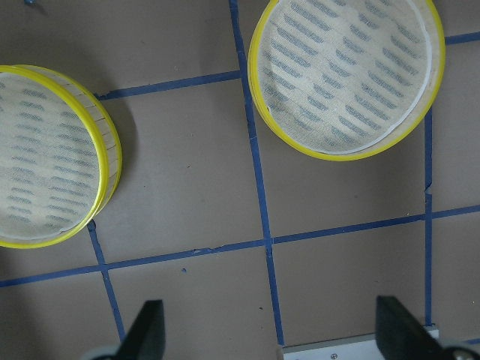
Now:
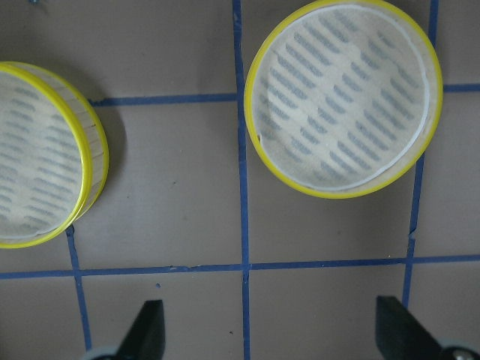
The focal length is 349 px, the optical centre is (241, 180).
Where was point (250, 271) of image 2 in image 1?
[273, 245]
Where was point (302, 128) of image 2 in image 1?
[309, 96]
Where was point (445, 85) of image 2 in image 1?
[446, 37]
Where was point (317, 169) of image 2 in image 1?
[328, 134]
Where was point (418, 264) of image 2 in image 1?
[438, 219]
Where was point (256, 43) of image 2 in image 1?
[253, 17]
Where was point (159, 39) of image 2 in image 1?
[157, 24]
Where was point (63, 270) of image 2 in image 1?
[89, 266]
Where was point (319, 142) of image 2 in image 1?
[327, 107]
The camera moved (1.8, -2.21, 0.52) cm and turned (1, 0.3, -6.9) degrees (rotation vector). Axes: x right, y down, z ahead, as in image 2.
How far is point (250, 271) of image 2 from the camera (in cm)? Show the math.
Match in image 1: (273, 245)
Lens distortion: small
With the camera's turn undone = (273, 245) rotated by (-1, -0.3, 6.9) degrees = (263, 255)
Shift in y = 255 - 271 = -16 px
Pixels from centre = 255 - 180 = 75 px
Depth = (focal length × move down - pixels from centre × move ahead) / shift = (349 × (-2.21) - 75 × 0.52) / (-16) = (-771.29 - 39) / (-16) = -810.29 / (-16) = 50.6 cm
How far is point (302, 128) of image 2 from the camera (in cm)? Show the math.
Match in image 1: (309, 96)
Lens distortion: small
With the camera's turn undone = (309, 96) rotated by (-1, -0.3, 6.9) degrees = (316, 111)
Shift in y = 111 - 128 = -17 px
Pixels from centre = 111 - 180 = -69 px
Depth = (focal length × move down - pixels from centre × move ahead) / shift = (349 × (-2.21) - (-69) × 0.52) / (-17) = (-771.29 - (-35.88)) / (-17) = -735.41 / (-17) = 43.3 cm
